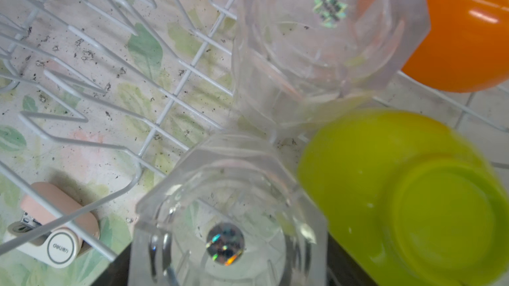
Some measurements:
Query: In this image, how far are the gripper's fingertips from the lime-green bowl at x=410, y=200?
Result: about 2.9 inches
